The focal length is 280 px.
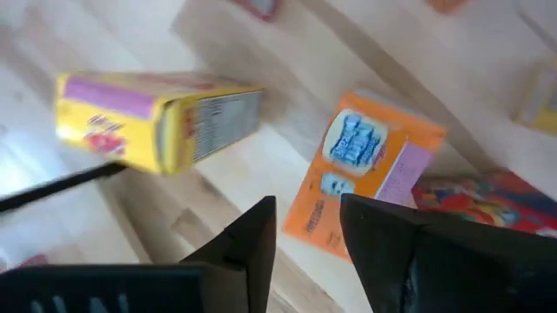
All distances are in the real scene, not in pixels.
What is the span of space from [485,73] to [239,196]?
0.225 meters

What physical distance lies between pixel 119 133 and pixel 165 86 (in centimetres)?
4.0

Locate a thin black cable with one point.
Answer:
(52,188)

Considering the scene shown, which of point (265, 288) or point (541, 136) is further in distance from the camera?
point (541, 136)

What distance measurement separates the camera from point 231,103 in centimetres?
18.7

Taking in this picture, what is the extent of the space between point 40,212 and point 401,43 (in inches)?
15.65

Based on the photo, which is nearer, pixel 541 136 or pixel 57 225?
pixel 541 136

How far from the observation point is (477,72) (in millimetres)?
196

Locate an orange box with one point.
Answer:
(374, 165)

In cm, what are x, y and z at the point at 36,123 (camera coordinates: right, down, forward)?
(-29.7, -4.3, 33.9)

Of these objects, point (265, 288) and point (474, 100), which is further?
point (474, 100)

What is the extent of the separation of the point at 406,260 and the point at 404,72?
0.609 ft

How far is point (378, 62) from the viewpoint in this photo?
0.213m

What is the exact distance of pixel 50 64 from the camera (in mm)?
308

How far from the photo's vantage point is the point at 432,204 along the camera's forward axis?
18.6 cm

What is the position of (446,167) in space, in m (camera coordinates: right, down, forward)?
(0.129, 0.006, 0.219)

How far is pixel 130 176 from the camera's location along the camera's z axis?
316 mm

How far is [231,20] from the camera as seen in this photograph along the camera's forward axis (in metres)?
0.236

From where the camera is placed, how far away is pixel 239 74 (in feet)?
0.809
